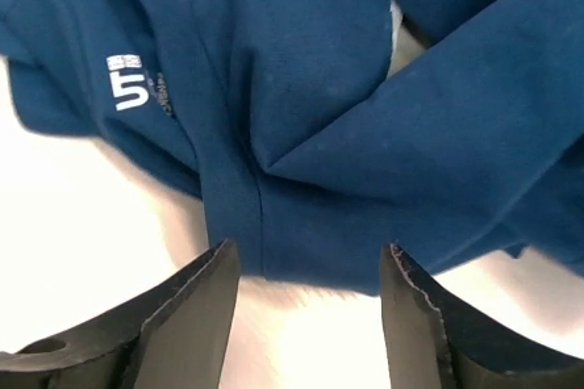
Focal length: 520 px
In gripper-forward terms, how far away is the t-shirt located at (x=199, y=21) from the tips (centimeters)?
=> 9.4 centimetres
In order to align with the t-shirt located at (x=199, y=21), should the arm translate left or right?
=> left
